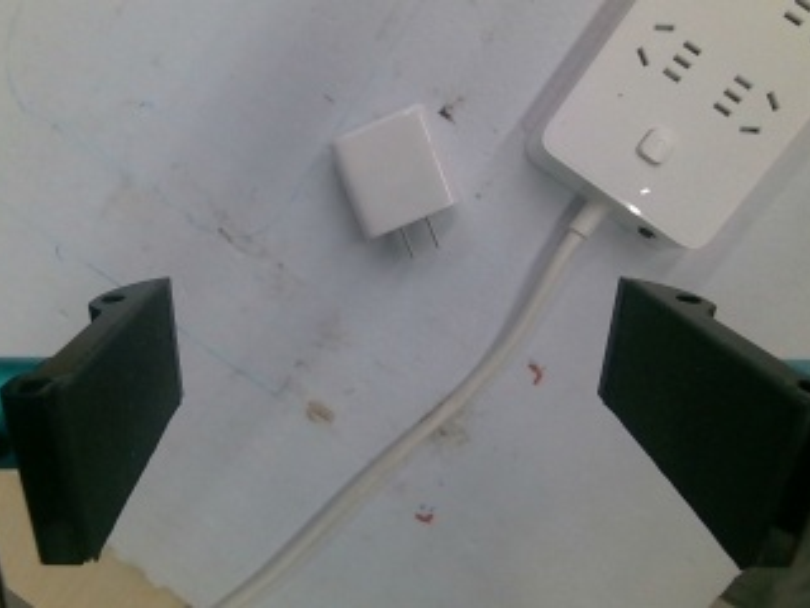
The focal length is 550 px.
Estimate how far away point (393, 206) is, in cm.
25.0
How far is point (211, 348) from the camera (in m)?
0.294
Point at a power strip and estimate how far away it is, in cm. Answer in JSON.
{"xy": [712, 74], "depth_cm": 22.5}
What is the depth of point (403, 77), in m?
0.267
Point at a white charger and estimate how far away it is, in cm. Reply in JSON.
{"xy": [391, 171], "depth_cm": 24.8}
